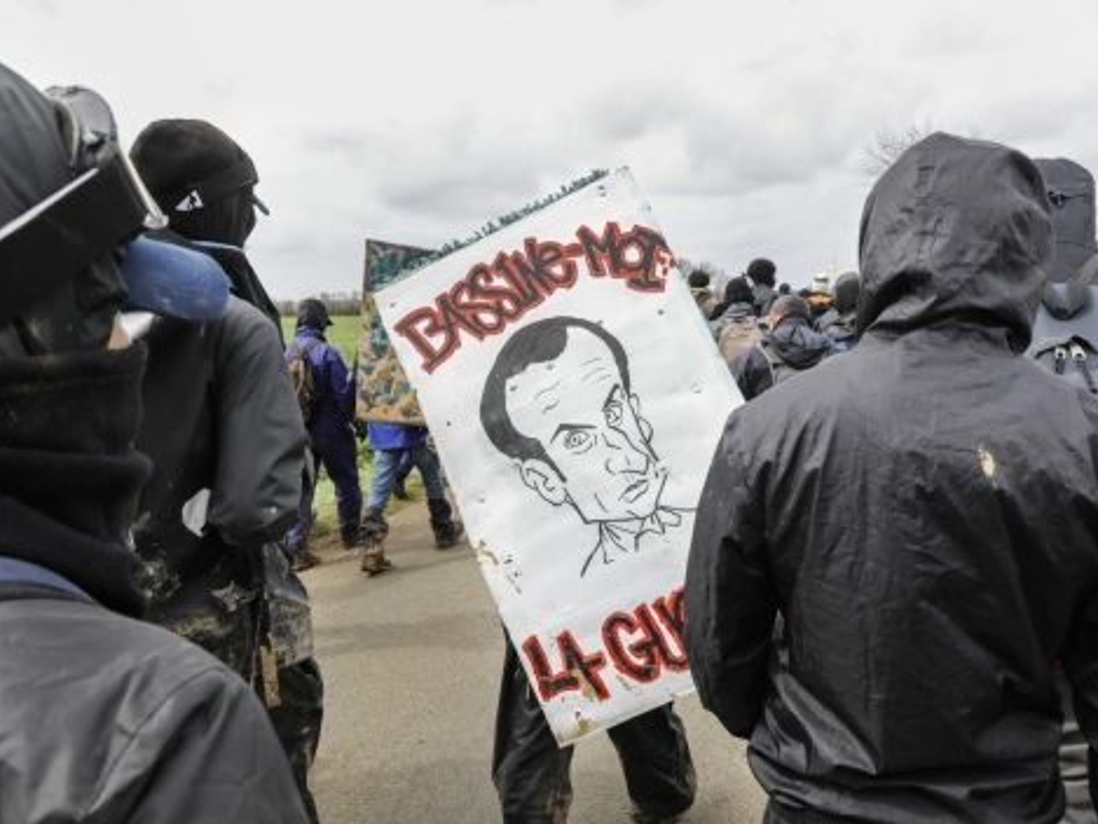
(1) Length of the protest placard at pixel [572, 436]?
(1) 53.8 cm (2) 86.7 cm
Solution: (2) 86.7 cm
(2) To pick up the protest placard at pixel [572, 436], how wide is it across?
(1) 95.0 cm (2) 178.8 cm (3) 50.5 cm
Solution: (3) 50.5 cm
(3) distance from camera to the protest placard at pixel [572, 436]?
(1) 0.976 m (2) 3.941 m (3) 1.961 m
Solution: (3) 1.961 m
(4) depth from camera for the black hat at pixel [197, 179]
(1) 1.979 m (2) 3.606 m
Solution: (1) 1.979 m
